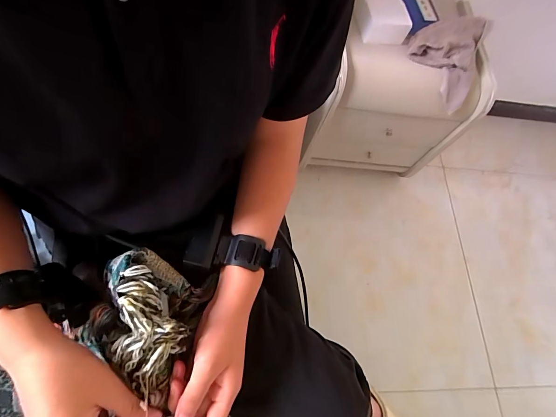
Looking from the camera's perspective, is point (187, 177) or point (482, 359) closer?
point (187, 177)

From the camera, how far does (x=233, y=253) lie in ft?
1.140

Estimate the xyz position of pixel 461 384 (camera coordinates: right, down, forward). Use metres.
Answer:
(0.581, 0.556, 1.005)

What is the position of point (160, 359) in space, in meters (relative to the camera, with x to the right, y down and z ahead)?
(-0.103, 0.132, 0.278)

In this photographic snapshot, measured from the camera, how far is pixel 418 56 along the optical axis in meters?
0.814

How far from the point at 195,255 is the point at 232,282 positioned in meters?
0.051

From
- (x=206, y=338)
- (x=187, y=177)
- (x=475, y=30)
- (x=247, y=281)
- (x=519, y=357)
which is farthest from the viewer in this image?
(x=519, y=357)

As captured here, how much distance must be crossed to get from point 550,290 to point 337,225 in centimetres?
90.1

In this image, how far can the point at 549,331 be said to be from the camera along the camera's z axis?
1208 millimetres

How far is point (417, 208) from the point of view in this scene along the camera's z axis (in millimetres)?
1216

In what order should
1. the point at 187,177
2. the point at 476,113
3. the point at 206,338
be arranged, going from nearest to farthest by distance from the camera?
the point at 187,177
the point at 206,338
the point at 476,113

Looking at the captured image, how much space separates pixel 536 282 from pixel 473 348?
0.423 metres

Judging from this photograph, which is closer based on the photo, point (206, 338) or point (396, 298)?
point (206, 338)

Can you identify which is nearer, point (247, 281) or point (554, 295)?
point (247, 281)

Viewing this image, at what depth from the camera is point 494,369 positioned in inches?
40.10

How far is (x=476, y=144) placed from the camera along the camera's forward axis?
1250 millimetres

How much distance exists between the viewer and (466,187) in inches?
50.56

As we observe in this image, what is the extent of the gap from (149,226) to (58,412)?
16.2cm

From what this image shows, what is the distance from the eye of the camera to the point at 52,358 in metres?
0.248

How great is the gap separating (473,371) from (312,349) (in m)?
0.948

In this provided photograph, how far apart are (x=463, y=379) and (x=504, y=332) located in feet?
0.705

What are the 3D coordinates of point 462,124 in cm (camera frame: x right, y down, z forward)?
(53.1, -24.2, 91.6)

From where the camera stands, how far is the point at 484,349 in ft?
3.407
